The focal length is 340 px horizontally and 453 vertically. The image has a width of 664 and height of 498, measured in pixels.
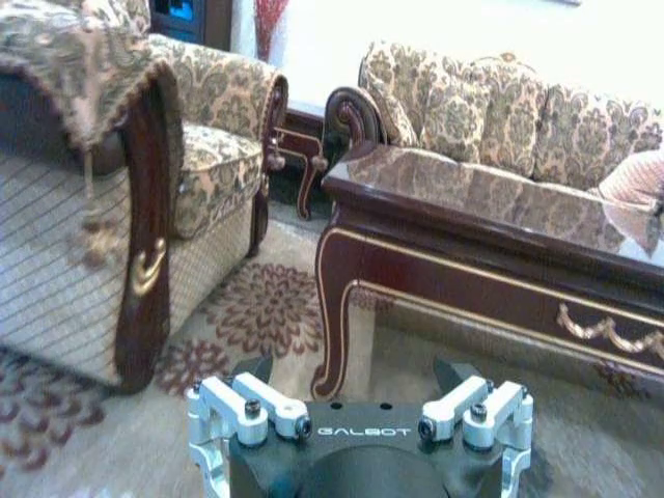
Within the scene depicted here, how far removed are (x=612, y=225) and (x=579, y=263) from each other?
18.05 inches

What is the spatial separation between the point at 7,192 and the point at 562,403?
1.735 meters

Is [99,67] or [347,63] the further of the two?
[347,63]

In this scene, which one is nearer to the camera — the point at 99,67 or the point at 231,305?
the point at 99,67

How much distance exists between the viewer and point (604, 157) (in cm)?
225.0

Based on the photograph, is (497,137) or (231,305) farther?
(497,137)

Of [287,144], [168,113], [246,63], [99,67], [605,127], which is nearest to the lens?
[99,67]

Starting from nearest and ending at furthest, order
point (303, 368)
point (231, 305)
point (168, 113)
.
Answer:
point (168, 113) < point (303, 368) < point (231, 305)

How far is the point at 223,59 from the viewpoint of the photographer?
146.0cm

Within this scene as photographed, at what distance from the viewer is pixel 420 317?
151.6 centimetres

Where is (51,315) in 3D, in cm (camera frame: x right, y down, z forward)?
(-69.3, 12.4, 80.4)

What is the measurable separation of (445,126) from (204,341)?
1804 millimetres

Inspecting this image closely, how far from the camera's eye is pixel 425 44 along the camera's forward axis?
8.503 feet

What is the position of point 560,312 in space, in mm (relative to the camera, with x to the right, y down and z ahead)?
(560, 122, 834)

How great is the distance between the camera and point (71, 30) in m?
0.575

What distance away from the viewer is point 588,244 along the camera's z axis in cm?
81.8

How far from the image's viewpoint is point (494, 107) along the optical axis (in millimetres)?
2326

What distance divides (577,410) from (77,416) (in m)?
1.563

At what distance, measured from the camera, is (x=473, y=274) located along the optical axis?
33.30 inches

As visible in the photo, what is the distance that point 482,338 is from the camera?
1.461m

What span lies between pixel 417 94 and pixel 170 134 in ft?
6.230

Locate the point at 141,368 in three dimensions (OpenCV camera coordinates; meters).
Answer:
(-0.518, 0.240, 0.879)

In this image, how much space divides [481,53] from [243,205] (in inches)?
83.70
